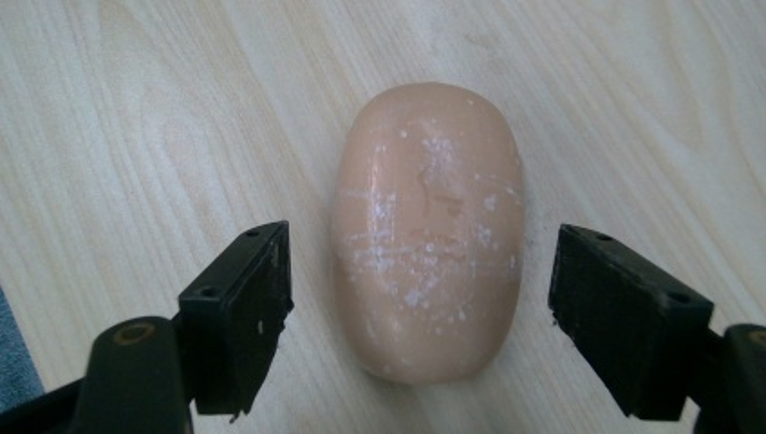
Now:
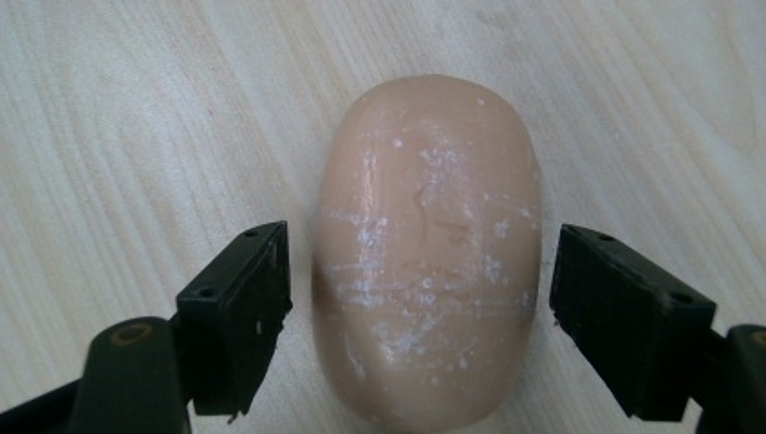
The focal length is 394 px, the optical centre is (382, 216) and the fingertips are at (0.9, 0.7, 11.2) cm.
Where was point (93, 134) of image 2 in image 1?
[139, 136]
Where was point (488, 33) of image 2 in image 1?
[475, 51]
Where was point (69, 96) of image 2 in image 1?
[120, 107]
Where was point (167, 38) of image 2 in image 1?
[205, 56]
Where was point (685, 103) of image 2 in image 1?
[641, 108]
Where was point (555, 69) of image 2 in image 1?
[531, 80]
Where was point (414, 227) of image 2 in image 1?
[418, 201]
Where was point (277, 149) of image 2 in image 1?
[298, 147]
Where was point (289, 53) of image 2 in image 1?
[308, 68]
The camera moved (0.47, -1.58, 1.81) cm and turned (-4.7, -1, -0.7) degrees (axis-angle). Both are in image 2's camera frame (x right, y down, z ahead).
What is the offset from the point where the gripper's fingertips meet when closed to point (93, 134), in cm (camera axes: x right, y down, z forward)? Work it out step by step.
Match in image 1: (139, 136)
Lens distortion: small
Corrected for the turn = (139, 136) rotated by (4.7, 1, 0.7) degrees = (145, 100)
Disparity in x = 145 - 93 = 52 px
Pixels from centre = 145 - 382 = -237 px
Depth = (focal length * move right - pixels from centre * move ahead) / disparity = (394 * 0.47 - (-237) * 1.81) / 52 = (185.18 - (-428.97)) / 52 = 614.15 / 52 = 11.8 cm
Right of the camera: about -8.8 cm
Down from the camera: about -2.5 cm
From the fingertips = (right, down, depth) - fingertips = (-8.8, -2.5, 11.8) - (0.9, 0.7, 11.2) = (-9.7, -3.2, 0.6) cm
Between the fingers? no
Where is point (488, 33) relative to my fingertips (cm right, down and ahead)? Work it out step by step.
Match in image 1: (475, 51)
Lens distortion: small
Corrected for the turn = (475, 51) rotated by (4.7, 1, 0.7) degrees = (488, 12)
Disparity in y = 12 - 33 = -21 px
Pixels from centre = 12 - 216 = -204 px
Depth = (focal length * move down - pixels from centre * move ahead) / disparity = (394 * (-1.58) - (-204) * 1.81) / (-21) = (-622.52 - (-369.24)) / (-21) = -253.28 / (-21) = 12.1 cm
Right of the camera = (x - centre x) * depth / focal length = (488 - 382) * 12.1 / 394 = 3.3 cm
Down from the camera = (y - centre y) * depth / focal length = (33 - 216) * 12.1 / 394 = -5.6 cm
From the fingertips = (right, down, depth) - fingertips = (3.3, -5.6, 12.1) - (0.9, 0.7, 11.2) = (2.4, -6.3, 0.9) cm
Between the fingers? no
